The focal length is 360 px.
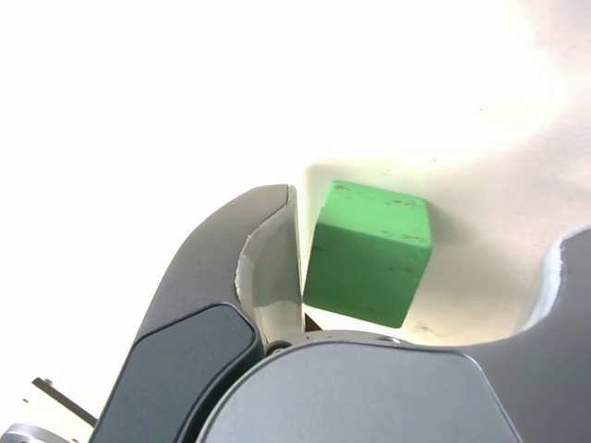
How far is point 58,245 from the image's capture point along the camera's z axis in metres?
0.225

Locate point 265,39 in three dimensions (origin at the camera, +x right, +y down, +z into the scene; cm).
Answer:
(-1.0, -6.9, 13.6)

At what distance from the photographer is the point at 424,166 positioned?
0.476 ft

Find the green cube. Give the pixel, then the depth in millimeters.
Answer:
(367, 252), 124 millimeters

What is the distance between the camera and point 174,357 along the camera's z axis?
6.5 cm

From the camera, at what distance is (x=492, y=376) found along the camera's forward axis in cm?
5.3

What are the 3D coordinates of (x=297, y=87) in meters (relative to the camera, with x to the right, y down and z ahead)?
(0.002, -0.053, 0.142)

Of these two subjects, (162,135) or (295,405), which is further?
(162,135)

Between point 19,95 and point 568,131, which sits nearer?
point 568,131

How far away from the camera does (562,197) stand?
0.451 feet

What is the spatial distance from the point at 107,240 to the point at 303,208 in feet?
0.406

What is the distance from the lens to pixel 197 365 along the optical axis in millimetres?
63

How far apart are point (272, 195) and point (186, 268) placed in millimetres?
37

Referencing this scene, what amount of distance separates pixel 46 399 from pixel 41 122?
290 mm

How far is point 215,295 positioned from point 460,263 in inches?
4.98

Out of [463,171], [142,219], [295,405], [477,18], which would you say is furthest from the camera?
[142,219]

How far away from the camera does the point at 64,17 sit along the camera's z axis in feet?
0.498

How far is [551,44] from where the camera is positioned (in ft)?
0.379
